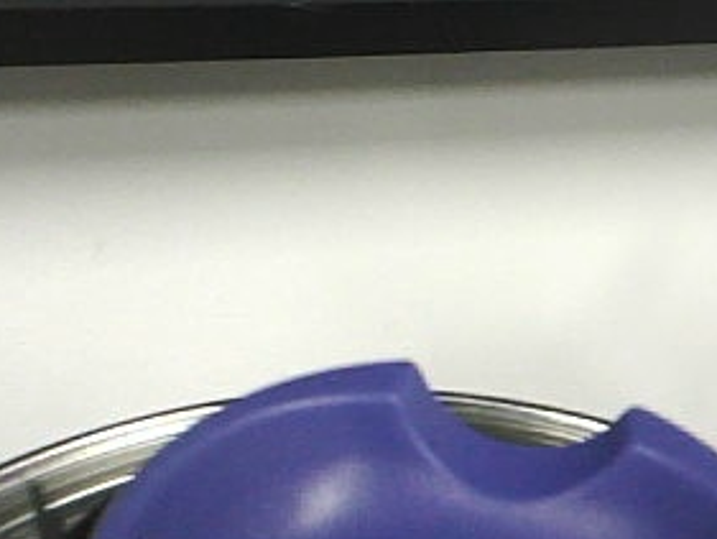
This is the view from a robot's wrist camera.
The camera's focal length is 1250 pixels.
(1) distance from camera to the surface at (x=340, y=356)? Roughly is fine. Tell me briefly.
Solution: From the viewpoint of this photo, the surface at (x=340, y=356) is 18 inches away.
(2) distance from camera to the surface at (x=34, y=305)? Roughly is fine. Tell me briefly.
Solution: From the viewpoint of this photo, the surface at (x=34, y=305) is 17 inches away.
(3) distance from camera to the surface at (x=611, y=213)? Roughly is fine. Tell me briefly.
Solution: From the viewpoint of this photo, the surface at (x=611, y=213) is 19 inches away.
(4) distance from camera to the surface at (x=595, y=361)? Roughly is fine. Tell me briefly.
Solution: From the viewpoint of this photo, the surface at (x=595, y=361) is 19 inches away.
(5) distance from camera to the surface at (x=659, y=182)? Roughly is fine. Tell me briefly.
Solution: From the viewpoint of this photo, the surface at (x=659, y=182) is 19 inches away.
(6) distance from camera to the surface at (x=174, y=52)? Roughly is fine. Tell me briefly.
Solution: From the viewpoint of this photo, the surface at (x=174, y=52) is 14 inches away.
